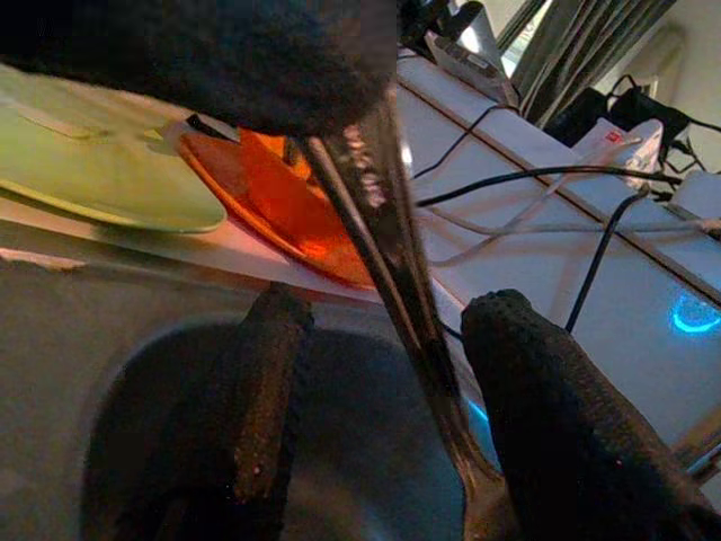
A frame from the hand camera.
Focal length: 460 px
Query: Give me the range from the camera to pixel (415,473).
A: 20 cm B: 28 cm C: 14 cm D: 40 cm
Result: D: 40 cm
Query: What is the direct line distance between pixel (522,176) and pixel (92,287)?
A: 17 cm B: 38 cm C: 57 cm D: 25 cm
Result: B: 38 cm
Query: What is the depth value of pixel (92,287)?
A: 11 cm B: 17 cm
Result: B: 17 cm
